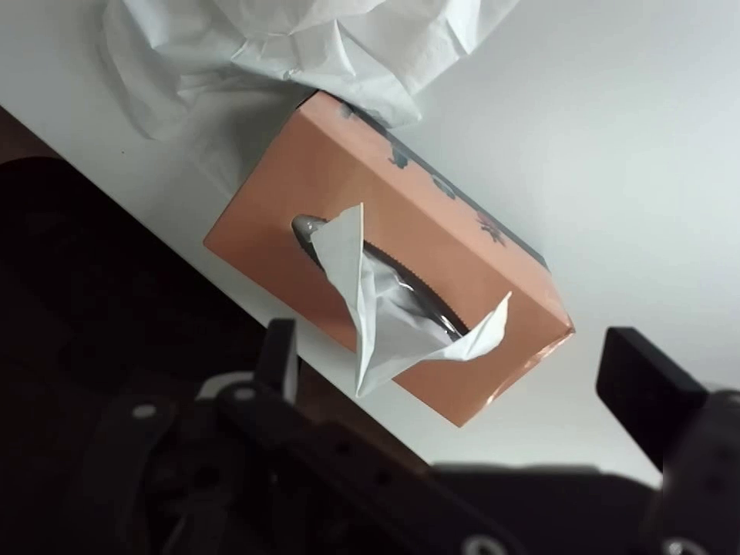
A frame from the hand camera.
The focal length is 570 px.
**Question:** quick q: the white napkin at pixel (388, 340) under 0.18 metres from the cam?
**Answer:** No

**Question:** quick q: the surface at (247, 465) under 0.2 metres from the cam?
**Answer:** Yes

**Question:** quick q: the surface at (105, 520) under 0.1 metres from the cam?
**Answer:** Yes

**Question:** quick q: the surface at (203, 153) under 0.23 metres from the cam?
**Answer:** No

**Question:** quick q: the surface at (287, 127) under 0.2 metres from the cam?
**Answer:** No

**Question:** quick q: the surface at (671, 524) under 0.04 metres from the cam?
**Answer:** No

